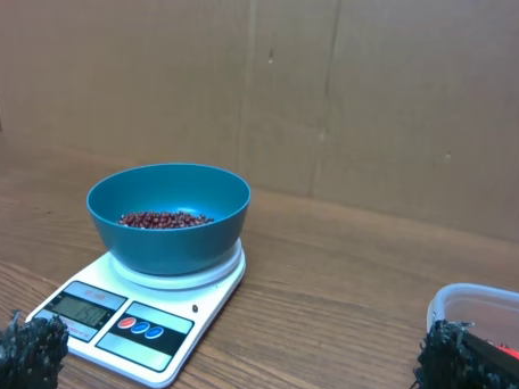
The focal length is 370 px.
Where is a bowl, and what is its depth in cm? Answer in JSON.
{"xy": [169, 217], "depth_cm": 43.4}
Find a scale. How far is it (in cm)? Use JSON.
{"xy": [130, 317], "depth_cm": 33.2}
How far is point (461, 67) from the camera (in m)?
0.493
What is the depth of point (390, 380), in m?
0.308
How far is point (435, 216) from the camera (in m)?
0.575
